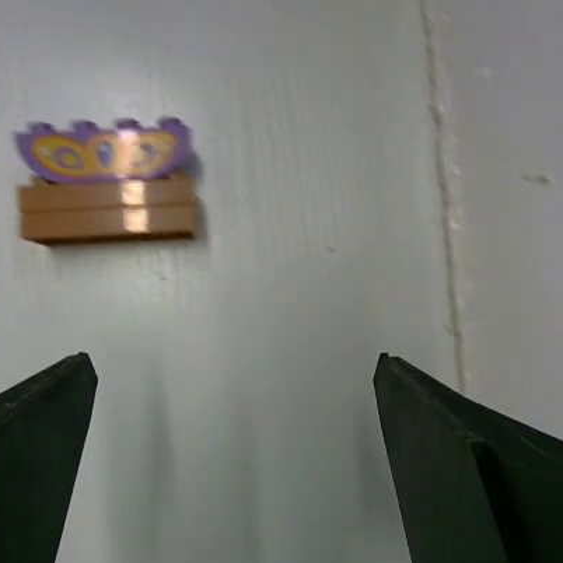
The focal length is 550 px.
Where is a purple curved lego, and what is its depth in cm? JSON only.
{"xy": [81, 130], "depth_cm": 19.7}
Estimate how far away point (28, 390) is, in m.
0.118
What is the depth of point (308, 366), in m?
0.235
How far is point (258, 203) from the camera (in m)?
0.232
